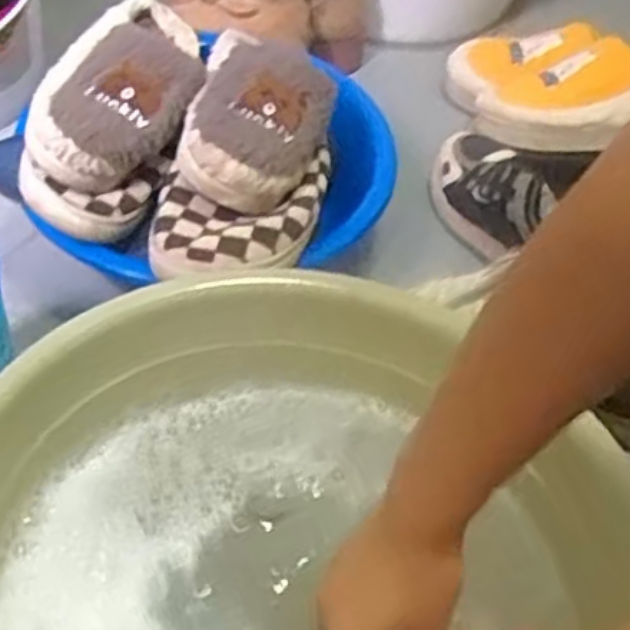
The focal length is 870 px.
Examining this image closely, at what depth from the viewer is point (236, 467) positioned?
0.59 metres

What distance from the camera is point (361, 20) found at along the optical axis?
0.99 metres

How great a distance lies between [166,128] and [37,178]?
0.11 metres

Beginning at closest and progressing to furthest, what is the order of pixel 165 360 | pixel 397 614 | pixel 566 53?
pixel 397 614 < pixel 165 360 < pixel 566 53

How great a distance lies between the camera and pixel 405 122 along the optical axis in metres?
1.06

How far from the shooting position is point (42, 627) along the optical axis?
49.3 cm

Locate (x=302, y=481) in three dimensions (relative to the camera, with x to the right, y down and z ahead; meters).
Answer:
(-0.009, 0.109, 0.584)

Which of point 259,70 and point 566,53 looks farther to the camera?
point 566,53

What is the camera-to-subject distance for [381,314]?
0.61m

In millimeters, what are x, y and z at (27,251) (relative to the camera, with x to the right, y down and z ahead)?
(-271, -60, 792)

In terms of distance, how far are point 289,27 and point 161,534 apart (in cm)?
58.0

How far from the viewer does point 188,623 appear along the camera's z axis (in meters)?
0.51

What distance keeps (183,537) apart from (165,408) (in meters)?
0.10

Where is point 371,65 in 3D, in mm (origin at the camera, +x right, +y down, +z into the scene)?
(66, -297, 1034)

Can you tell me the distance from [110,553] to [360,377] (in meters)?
0.21

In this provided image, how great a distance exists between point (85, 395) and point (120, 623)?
143mm

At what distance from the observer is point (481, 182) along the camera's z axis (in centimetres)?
82.6

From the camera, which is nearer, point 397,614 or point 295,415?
point 397,614

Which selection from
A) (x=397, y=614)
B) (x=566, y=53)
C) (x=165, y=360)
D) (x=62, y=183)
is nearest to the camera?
(x=397, y=614)

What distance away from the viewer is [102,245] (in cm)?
67.7

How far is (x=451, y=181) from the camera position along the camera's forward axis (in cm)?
85.6

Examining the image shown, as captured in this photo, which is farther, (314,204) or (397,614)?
(314,204)

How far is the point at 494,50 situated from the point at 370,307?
0.48 m
